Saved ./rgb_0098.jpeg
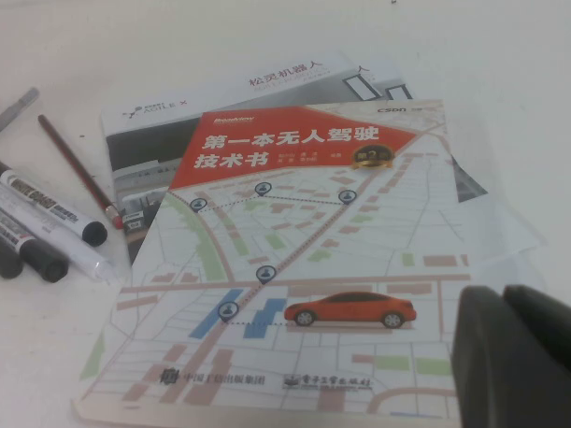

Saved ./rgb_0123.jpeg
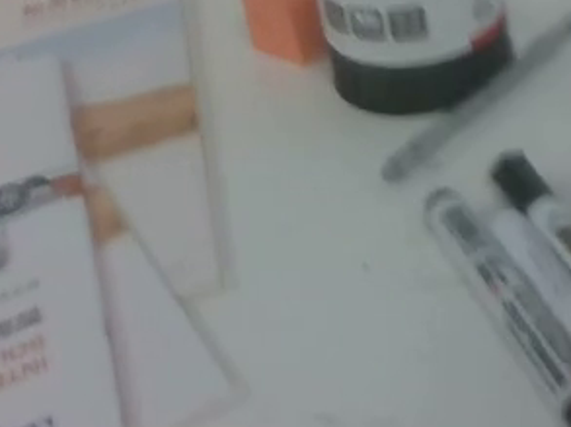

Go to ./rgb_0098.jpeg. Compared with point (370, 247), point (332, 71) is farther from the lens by 0.199 metres.
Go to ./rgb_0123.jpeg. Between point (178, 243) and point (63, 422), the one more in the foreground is point (63, 422).
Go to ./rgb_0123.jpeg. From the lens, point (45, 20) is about 0.680 metres away.
